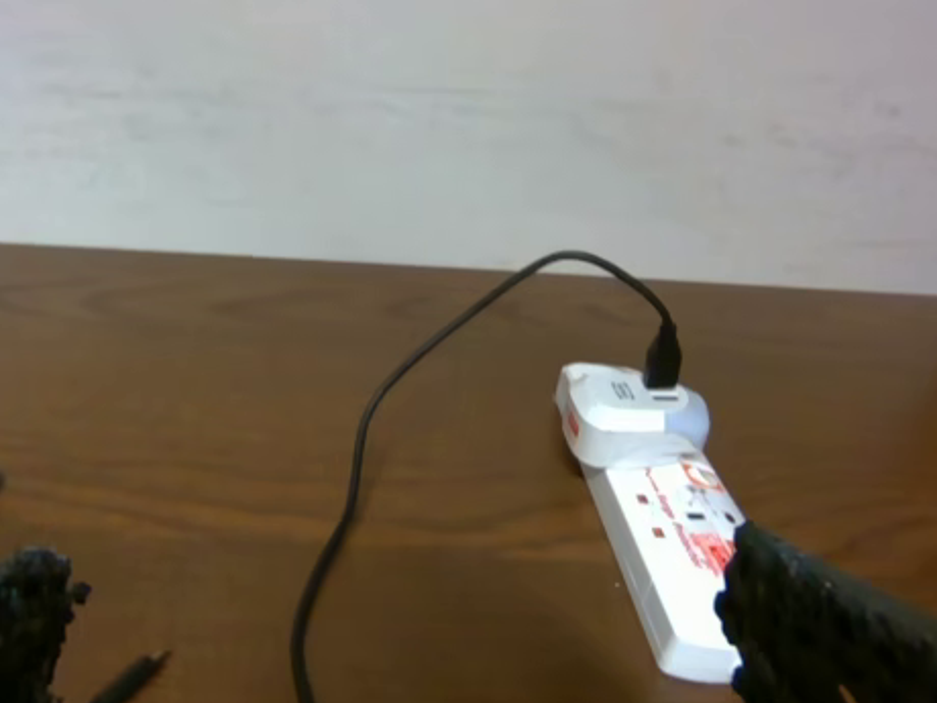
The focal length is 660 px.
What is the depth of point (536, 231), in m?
0.601
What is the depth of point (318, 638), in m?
0.271
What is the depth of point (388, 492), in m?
0.347
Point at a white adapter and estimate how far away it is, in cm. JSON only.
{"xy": [634, 426], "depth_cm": 34.0}
